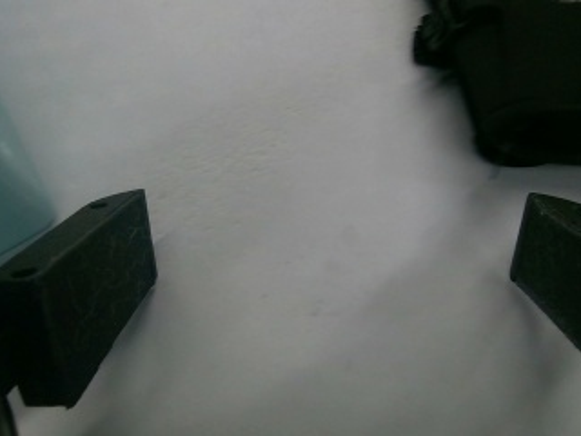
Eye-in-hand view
Camera-to-black glove near <578, 82> range? Round it. Reply in plain English. About 9 cm from the camera.
Using depth, how far is the black glove near <578, 82> from the spot at <427, 284>? Round it. Reply in plain English. Roughly 6 cm.
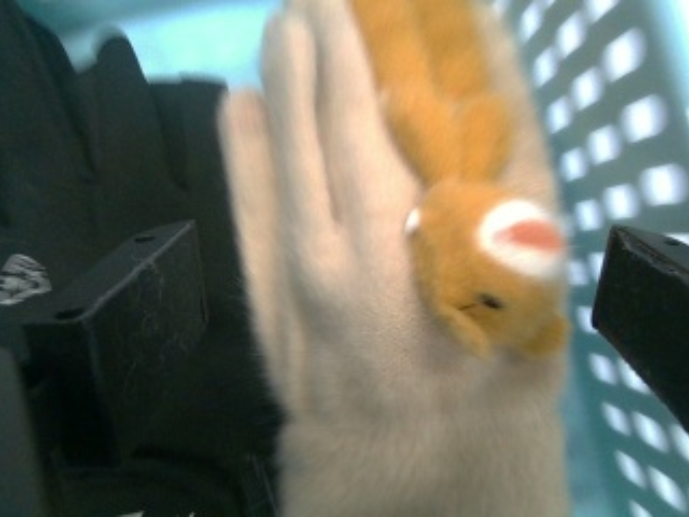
Camera-to-spot at <476, 143> range? Round it. Reply in plain English. About 12 cm from the camera.
Using depth, how far is the beige glove near <367, 378> from the spot at <448, 158>? Round it. Reply in plain English. Roughly 6 cm.
